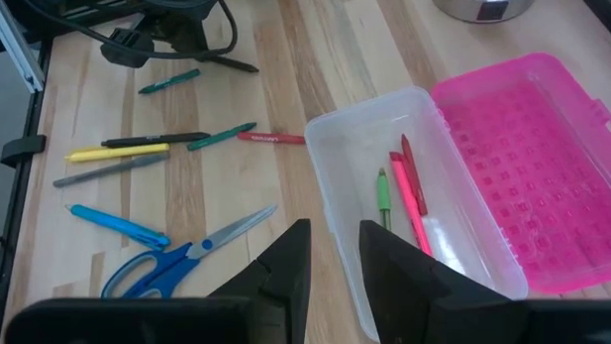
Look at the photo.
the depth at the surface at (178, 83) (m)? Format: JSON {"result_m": 0.434}
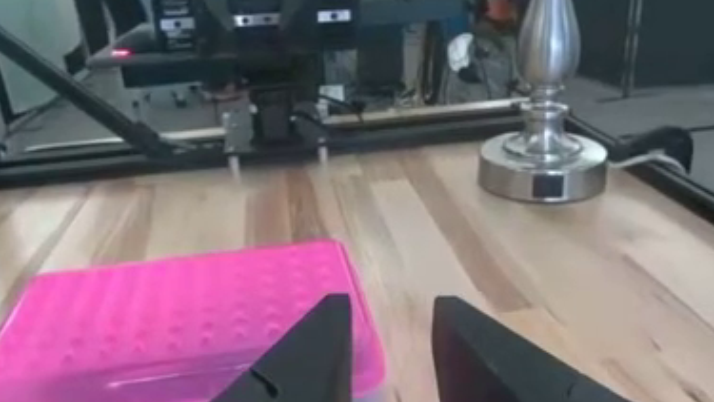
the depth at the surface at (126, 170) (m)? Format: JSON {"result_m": 0.737}
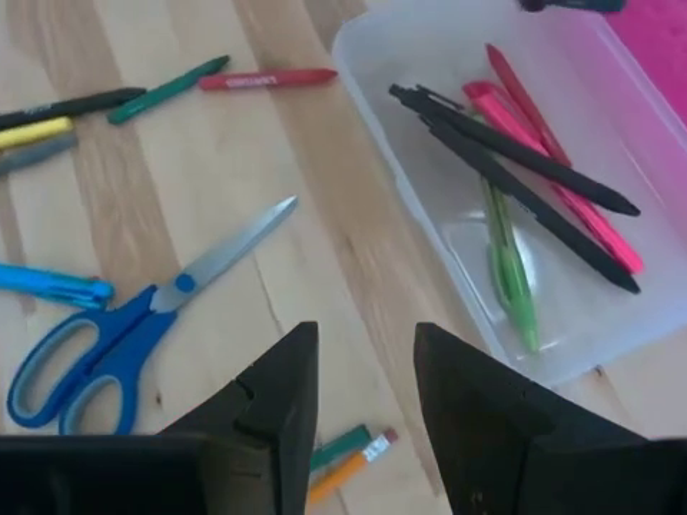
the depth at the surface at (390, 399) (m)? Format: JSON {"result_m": 0.244}
